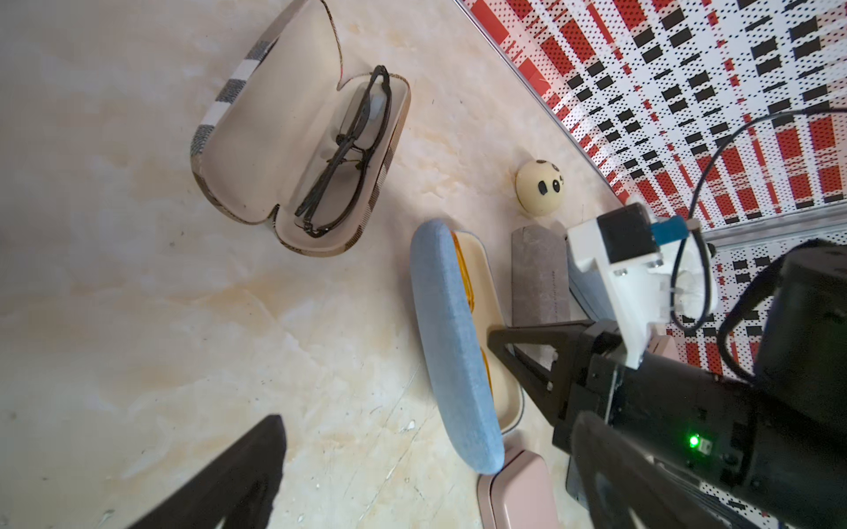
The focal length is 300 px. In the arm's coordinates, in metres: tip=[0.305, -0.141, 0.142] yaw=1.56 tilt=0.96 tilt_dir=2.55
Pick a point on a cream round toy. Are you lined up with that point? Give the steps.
Cream round toy: at (539, 182)
Going straight down, the gripper lands at: (302, 392)
Error right in the image ≈ 0.243 m
Error up in the image ≈ 0.210 m
Image right, in the arm's axes = (cos(yaw), sin(yaw)) = (cos(1.56), sin(1.56)) = (0.011, 1.000)
Image up, in the arm's axes = (-sin(yaw), cos(yaw)) = (-1.000, 0.011)
Move = error right · image right + error up · image up = 0.243 · (0.011, 1.000) + 0.210 · (-1.000, 0.011) = (-0.207, 0.245) m
New position = tip + move = (0.305, -0.141) + (-0.207, 0.245) = (0.098, 0.104) m
Length of the move = √((-0.207)² + 0.245²) = 0.321 m
Lined up (within 0.02 m)? 0.321 ≥ 0.02, so no
